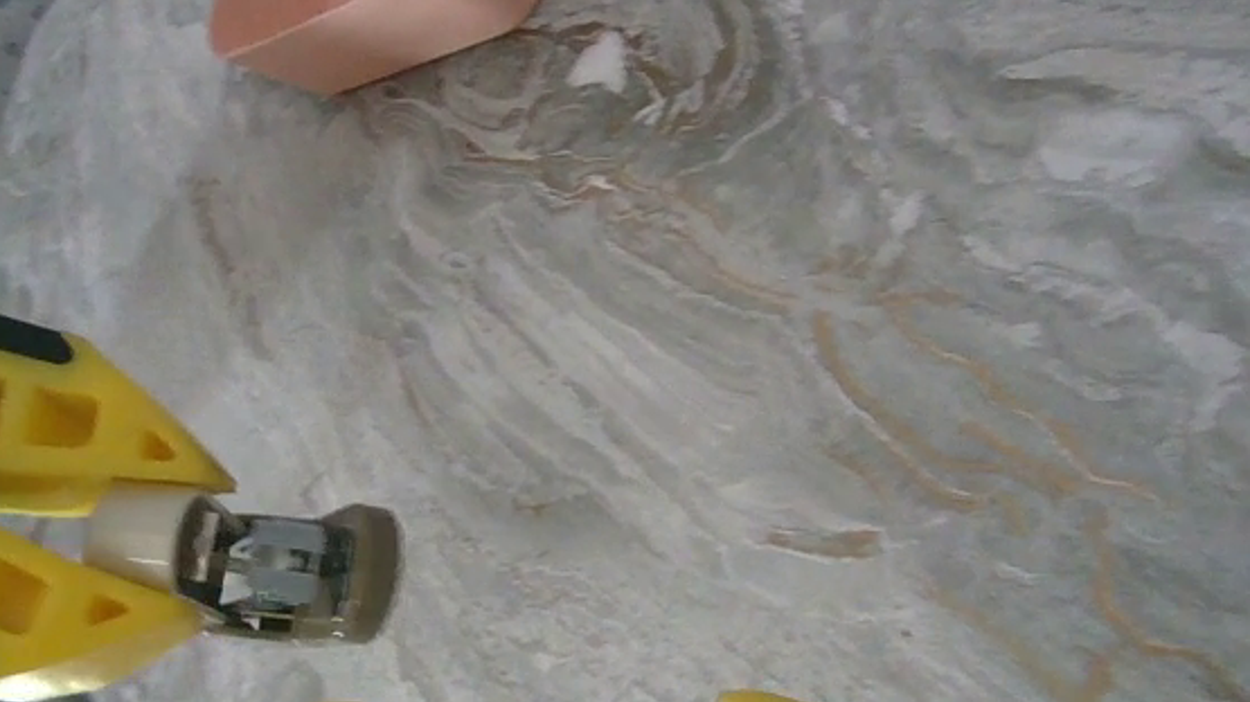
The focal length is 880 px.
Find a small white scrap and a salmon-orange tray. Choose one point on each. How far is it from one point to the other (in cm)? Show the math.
Small white scrap: at (597, 64), depth ≈ 25.1 cm
Salmon-orange tray: at (372, 1), depth ≈ 25.5 cm
Offset across the image ≈ 6.8 cm
Depth offset = 25.5 - 25.1 = 0.4 cm
Straight-line distance = sqrt(offset across the image^2 + depth offset^2) = sqrt(6.8^2 + 0.4^2) = 6.8 cm
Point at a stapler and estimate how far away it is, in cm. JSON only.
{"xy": [284, 568], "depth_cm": 16.0}
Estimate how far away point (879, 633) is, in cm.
17.2
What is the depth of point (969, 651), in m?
0.162
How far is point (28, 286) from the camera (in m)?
0.506
